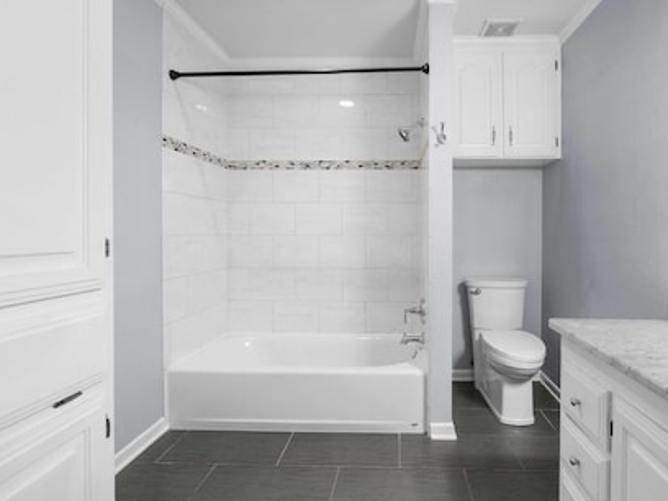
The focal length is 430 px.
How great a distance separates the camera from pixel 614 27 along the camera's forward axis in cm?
209

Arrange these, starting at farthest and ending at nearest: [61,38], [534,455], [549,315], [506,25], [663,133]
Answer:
[549,315] > [506,25] > [534,455] > [663,133] > [61,38]

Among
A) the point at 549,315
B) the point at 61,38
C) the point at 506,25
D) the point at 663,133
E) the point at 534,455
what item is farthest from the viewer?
the point at 549,315

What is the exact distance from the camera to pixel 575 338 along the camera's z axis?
1302 mm

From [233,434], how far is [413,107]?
2.58 m

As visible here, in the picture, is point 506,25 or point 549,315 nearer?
point 506,25

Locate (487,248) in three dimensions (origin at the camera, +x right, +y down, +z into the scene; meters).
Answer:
(1.22, -0.02, 3.28)

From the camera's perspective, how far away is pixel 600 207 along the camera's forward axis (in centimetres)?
228

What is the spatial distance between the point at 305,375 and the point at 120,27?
2.04 meters

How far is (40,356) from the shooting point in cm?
102

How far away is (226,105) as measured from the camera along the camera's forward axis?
3467mm

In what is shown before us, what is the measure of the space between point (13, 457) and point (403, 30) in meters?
2.83

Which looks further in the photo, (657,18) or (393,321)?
(393,321)

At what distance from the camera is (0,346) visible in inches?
36.8

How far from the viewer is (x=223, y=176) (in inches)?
135

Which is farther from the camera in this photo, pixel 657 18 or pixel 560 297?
pixel 560 297

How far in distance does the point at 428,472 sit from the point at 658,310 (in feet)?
4.25

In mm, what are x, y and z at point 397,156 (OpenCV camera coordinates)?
(507, -734, 3331)

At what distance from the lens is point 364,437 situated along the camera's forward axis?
8.09 ft

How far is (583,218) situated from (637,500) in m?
1.89

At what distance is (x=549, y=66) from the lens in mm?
2767

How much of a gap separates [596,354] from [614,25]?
1.88 metres

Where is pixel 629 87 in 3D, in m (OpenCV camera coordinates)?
(1.46, -0.81, 1.96)
